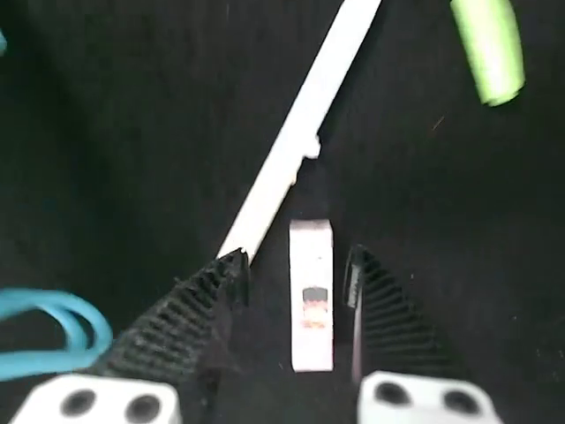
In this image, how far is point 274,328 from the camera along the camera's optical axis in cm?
17.7

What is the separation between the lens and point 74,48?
6.21 inches

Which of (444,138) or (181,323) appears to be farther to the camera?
(444,138)

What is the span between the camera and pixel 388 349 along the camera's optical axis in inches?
3.49

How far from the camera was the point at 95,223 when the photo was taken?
17.2 cm

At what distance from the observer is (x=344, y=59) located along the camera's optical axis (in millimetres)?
151

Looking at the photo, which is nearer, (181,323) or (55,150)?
(181,323)

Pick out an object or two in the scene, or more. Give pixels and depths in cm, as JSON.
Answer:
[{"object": "white pen", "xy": [292, 151], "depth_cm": 15.9}, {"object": "green cap", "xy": [487, 49], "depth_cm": 14.1}, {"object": "small white eraser", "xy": [310, 305], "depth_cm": 15.8}]

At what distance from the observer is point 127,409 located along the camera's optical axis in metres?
0.07

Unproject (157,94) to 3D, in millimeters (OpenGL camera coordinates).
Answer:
(-47, 45, -159)

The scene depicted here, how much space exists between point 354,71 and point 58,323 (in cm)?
16.9

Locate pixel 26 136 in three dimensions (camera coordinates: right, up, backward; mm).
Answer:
(-103, 29, -166)

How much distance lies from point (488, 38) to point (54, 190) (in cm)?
17.8

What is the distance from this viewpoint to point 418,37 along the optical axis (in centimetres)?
14.8

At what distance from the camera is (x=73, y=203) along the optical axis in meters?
0.17

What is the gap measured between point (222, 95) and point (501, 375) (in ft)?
0.56

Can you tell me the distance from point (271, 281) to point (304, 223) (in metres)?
0.03
